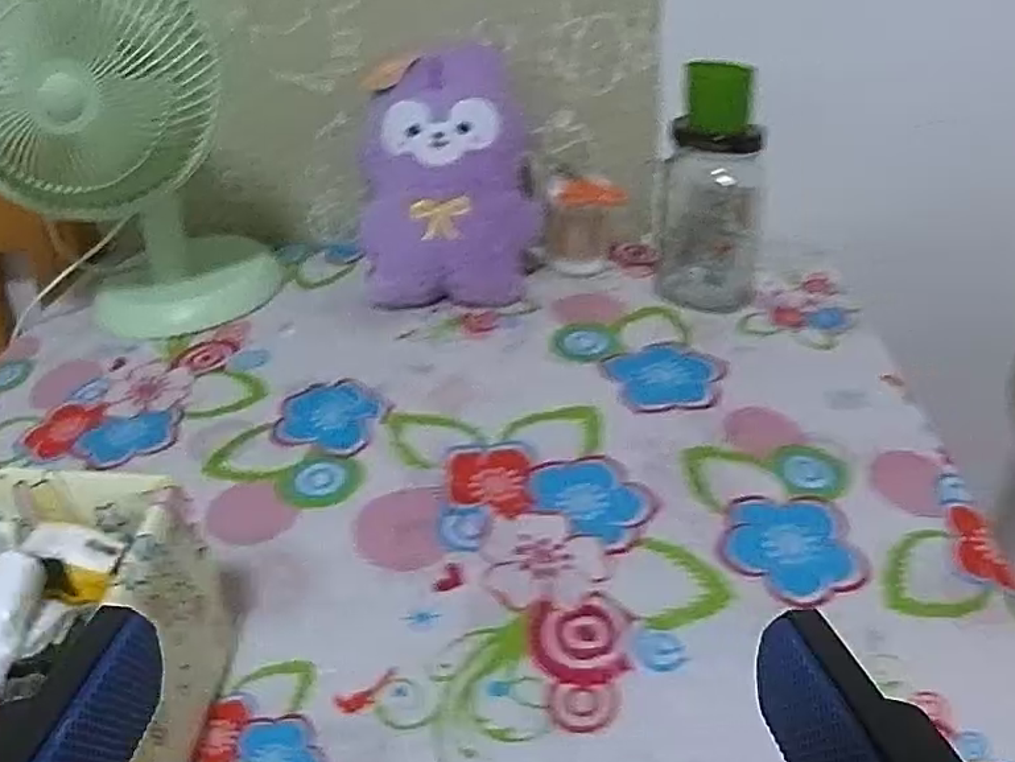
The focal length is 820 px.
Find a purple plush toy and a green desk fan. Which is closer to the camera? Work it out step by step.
Purple plush toy: at (452, 185), depth ≈ 60.2 cm
Green desk fan: at (89, 112), depth ≈ 48.1 cm
Depths: 48.1 < 60.2
Answer: green desk fan
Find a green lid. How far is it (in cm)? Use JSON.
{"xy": [720, 98], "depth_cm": 53.0}
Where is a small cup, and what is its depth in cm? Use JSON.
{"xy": [580, 225], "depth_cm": 64.5}
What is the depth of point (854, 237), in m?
0.707
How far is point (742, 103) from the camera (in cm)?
52.9
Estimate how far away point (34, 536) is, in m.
0.297
